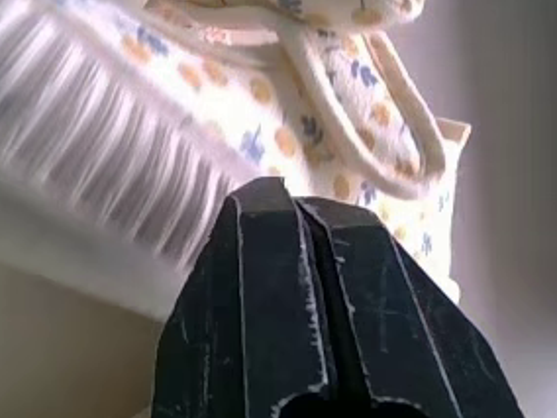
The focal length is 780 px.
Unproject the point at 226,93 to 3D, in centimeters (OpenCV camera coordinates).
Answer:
(-0.8, -1.8, 11.9)

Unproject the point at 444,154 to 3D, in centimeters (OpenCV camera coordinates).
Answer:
(3.1, -1.1, 14.8)

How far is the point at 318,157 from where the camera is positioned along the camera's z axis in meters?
0.132

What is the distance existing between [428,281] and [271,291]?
1.6 centimetres

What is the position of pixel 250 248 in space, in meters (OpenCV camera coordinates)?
(-0.003, 0.004, 0.076)

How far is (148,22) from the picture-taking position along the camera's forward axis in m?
0.114

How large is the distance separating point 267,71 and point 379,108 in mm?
24

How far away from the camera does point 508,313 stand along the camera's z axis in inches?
11.67

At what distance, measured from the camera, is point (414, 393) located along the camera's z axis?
2.51 inches

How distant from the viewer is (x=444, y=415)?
2.47 inches

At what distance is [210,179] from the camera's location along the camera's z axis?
113 millimetres

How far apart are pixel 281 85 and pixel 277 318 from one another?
6.8 centimetres

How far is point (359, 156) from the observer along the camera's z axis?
13.3 cm

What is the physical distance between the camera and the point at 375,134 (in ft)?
0.456

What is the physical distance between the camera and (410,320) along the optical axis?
71 mm
